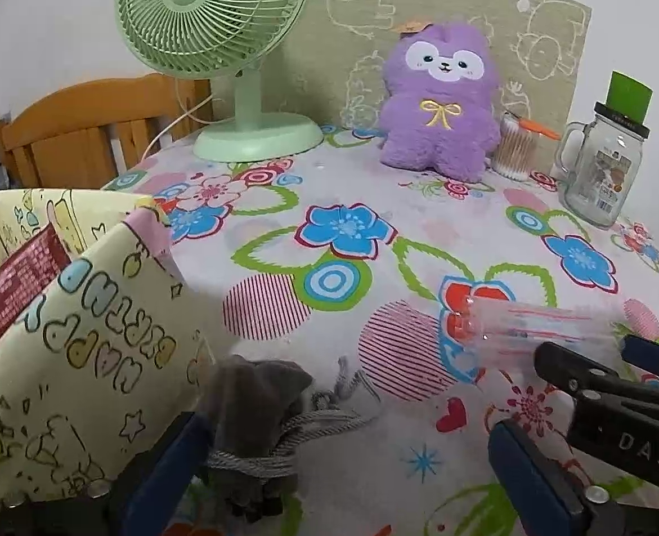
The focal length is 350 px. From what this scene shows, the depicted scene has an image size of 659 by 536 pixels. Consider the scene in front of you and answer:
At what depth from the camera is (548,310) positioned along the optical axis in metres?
0.170

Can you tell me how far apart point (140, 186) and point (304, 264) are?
0.248 m

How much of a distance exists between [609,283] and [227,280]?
314 millimetres

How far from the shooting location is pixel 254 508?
0.107 metres

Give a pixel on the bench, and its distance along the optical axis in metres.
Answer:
[399,241], 0.255 metres

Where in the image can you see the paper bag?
(34, 353)

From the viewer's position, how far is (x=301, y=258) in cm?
23.7

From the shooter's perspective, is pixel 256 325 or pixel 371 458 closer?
pixel 371 458

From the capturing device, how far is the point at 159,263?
107mm

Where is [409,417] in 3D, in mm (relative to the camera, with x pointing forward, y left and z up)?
(145, -37, -68)

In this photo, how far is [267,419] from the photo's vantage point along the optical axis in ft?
0.387

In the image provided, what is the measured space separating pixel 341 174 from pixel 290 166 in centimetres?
6.0

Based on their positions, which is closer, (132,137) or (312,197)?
(312,197)

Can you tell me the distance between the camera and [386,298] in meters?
0.207

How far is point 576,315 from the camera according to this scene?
0.549 feet

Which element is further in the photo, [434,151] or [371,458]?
[434,151]

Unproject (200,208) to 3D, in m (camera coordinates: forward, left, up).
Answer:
(0.297, 0.116, 0.057)

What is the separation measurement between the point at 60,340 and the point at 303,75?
51.3cm

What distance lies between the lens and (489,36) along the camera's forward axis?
0.356 metres
